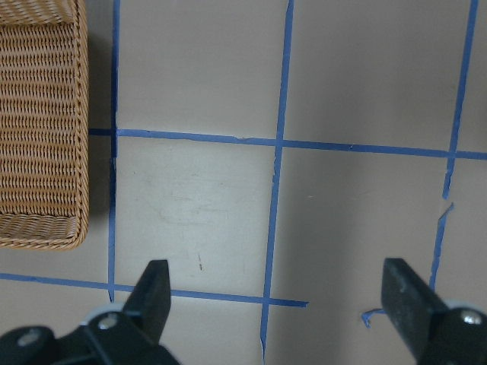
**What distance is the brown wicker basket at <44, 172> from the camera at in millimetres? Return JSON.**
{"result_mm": 512}

